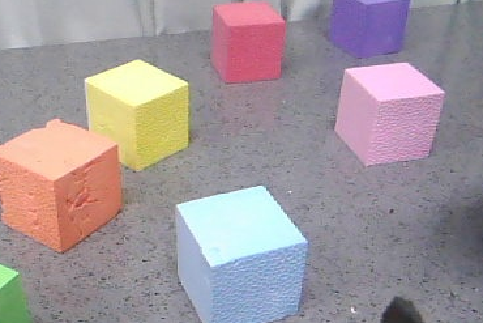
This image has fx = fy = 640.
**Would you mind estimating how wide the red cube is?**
approximately 0.07 m

